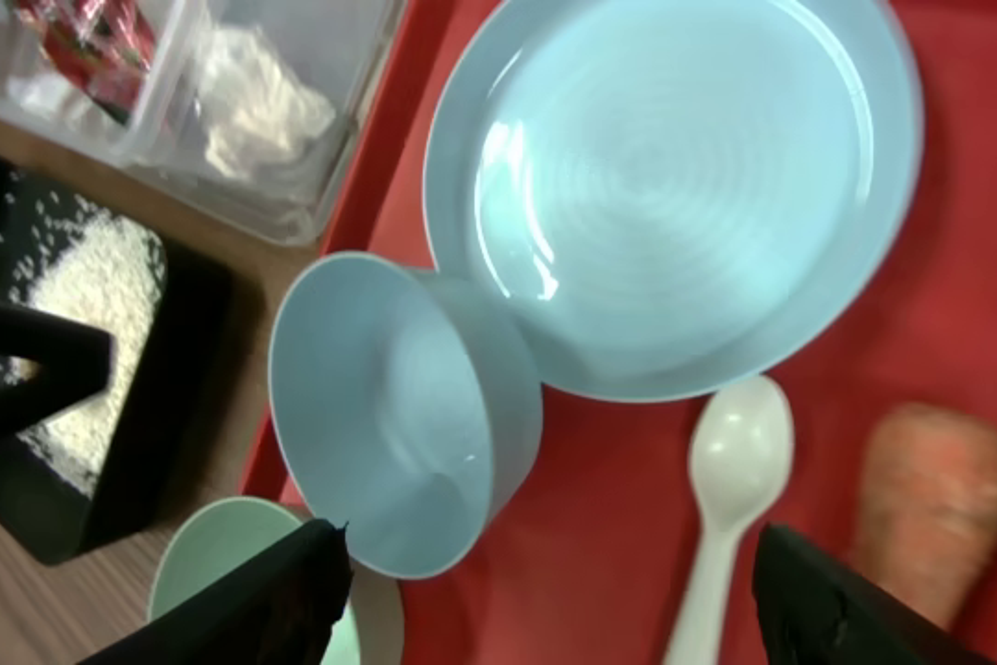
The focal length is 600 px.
Input: Would shifting the gripper slightly rightward, as seen by the camera, bring it nearer to the carrot?
Output: Yes.
Input: Which edge of the carrot, left or right as the camera sees it, should a person grab to hold it at the end nearest the gripper?
Output: Left.
